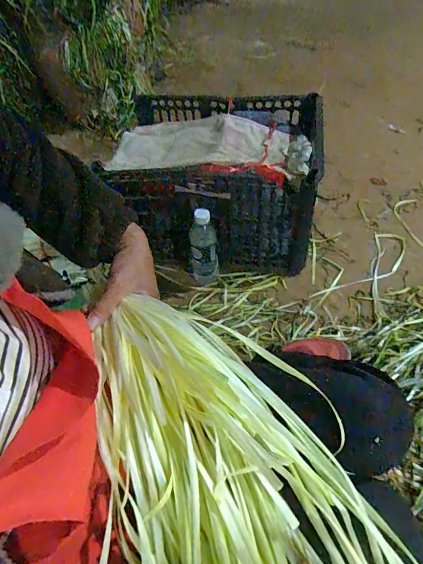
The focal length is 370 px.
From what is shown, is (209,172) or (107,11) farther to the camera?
(107,11)

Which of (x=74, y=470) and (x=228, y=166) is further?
(x=228, y=166)

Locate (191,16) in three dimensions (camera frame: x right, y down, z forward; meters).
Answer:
(-0.103, -1.374, 1.892)

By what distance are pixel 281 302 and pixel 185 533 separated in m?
0.612

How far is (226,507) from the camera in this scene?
289 millimetres

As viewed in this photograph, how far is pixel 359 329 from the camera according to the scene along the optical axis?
0.787 meters

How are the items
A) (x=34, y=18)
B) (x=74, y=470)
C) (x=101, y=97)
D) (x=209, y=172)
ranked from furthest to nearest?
(x=101, y=97)
(x=34, y=18)
(x=209, y=172)
(x=74, y=470)

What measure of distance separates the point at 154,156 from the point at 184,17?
1492 millimetres

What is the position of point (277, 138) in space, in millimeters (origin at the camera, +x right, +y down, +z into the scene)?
(158, -343, 872)

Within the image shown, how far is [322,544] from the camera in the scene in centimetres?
28.4

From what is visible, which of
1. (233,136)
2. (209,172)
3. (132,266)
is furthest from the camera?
(233,136)

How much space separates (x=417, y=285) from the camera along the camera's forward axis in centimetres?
85.6

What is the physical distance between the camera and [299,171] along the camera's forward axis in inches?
31.80

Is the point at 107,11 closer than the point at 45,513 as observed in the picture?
No

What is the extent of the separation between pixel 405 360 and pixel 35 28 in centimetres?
145.3

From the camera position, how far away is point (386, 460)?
55.6 centimetres

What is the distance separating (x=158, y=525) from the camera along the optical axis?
28.2cm

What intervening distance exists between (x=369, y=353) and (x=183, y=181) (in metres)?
0.518

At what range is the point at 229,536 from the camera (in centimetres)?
27.9

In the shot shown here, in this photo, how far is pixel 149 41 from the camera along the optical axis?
156.6 centimetres

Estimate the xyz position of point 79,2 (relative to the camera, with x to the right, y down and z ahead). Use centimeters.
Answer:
(-41.3, -87.5, 114.4)

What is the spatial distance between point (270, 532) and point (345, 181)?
3.289ft

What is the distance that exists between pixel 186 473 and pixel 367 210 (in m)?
0.921
